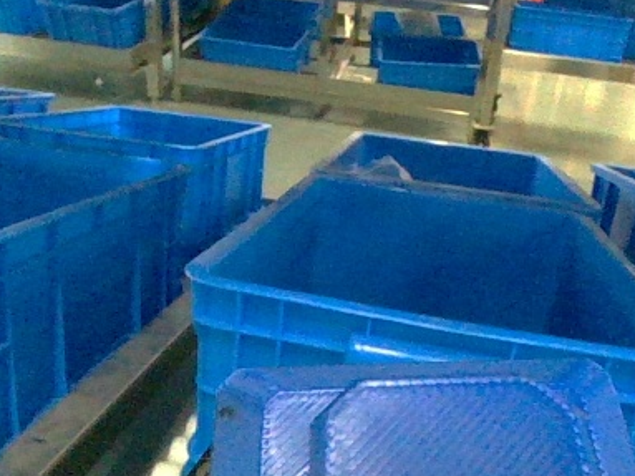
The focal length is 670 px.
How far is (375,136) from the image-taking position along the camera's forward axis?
1.24 m

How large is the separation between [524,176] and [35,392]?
0.94 metres

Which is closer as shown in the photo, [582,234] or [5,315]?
[5,315]

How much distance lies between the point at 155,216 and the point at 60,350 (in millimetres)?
207

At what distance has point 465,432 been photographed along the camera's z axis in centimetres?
6.4

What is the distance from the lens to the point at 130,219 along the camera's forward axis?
0.64 m

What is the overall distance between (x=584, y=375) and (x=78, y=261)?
0.53 metres

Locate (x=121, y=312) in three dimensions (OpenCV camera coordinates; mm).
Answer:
(-187, 72, 644)

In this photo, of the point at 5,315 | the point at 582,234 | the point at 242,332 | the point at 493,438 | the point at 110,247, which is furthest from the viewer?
the point at 582,234

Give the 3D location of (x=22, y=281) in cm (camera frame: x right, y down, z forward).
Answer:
(-20.7, 3.1, 47.7)

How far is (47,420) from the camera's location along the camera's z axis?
50.4 cm

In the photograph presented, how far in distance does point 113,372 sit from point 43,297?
0.363 ft

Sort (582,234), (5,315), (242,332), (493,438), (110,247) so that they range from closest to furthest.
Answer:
(493,438) → (242,332) → (5,315) → (110,247) → (582,234)

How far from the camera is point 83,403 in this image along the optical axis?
0.53 meters

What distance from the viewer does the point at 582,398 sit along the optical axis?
65mm

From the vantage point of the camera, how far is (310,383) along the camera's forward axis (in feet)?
0.23

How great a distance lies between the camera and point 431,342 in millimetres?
380

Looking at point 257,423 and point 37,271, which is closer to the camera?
point 257,423

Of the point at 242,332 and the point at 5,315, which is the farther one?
the point at 5,315

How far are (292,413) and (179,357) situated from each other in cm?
62.9

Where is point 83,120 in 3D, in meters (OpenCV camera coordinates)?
(-0.402, -0.201, 1.196)

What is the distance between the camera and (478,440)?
0.208ft
